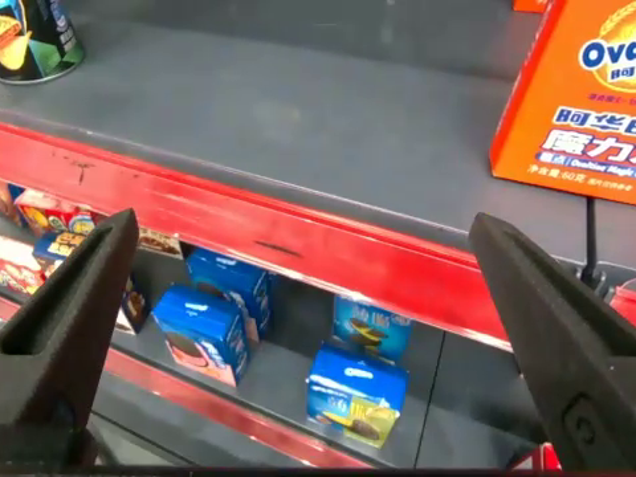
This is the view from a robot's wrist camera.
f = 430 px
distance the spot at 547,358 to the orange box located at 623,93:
143 mm
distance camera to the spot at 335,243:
222 mm
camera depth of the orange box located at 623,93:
184 mm
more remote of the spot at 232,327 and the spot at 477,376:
the spot at 477,376
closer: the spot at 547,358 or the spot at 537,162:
the spot at 547,358
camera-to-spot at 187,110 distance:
271 mm
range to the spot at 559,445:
90 mm
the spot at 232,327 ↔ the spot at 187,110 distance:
297 mm
